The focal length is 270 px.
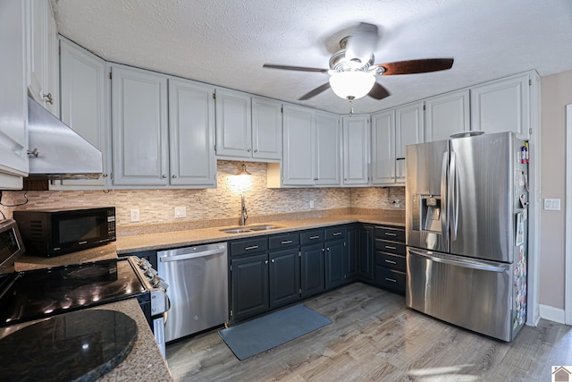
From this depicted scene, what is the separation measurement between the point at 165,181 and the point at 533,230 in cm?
342

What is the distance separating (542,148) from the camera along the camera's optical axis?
104 inches

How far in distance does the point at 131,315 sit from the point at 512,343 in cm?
288

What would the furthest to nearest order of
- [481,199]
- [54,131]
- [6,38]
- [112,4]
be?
[481,199], [112,4], [54,131], [6,38]

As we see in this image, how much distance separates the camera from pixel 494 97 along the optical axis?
266 centimetres

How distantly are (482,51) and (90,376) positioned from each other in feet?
9.34

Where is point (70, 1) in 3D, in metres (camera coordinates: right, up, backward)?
(-1.18, 1.03, -1.49)

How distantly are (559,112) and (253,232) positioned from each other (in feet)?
10.3

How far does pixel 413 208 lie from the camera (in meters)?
2.79

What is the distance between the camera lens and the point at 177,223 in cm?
275

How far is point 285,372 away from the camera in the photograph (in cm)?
196

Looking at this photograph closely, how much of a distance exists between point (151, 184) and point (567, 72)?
12.8 ft

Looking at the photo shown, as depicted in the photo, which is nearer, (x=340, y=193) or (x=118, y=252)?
(x=118, y=252)

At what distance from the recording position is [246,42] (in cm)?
193

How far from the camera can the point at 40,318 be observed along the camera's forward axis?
3.16 feet

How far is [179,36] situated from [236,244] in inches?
68.2

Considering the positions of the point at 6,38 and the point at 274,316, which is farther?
the point at 274,316

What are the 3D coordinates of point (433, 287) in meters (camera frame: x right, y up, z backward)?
(1.46, -0.95, -2.68)

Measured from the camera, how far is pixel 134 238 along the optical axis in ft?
7.85

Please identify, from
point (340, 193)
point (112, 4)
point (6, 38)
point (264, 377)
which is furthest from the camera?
point (340, 193)

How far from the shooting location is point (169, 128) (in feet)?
8.05

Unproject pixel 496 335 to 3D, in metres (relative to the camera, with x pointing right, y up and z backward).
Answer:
(1.78, -1.22, -2.30)

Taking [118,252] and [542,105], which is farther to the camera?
[542,105]
